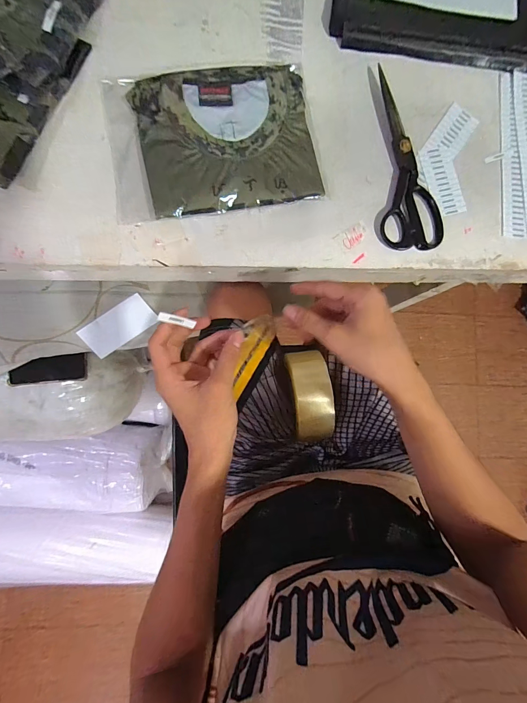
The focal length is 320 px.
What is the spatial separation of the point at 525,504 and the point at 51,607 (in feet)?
6.121

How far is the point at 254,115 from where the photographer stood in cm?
39.3

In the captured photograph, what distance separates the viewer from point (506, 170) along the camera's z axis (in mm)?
442

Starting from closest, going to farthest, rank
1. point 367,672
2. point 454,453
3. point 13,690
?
point 367,672 < point 454,453 < point 13,690

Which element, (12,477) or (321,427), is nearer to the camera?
(321,427)

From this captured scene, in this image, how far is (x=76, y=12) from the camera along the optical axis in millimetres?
388

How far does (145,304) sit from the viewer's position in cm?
67.7

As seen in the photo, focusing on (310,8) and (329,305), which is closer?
(329,305)

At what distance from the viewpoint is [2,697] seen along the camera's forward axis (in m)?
1.126

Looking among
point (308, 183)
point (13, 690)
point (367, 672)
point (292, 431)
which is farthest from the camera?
point (13, 690)

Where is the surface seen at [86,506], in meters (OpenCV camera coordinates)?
(-0.549, 0.480, 1.004)

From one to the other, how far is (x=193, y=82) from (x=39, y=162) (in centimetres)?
20.6

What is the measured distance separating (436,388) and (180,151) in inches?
52.48

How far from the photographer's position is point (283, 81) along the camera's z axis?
40.7cm

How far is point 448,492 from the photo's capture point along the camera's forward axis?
0.327 metres

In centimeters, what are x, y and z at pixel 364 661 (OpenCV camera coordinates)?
(6.9, 21.2, 22.2)

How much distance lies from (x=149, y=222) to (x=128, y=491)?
0.893 meters

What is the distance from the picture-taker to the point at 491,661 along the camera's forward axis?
0.655 feet

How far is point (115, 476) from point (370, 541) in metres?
0.878

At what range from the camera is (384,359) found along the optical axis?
289 millimetres

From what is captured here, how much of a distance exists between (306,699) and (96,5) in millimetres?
713

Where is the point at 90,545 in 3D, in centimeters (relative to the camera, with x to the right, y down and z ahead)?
(-55.0, 61.7, 103.3)
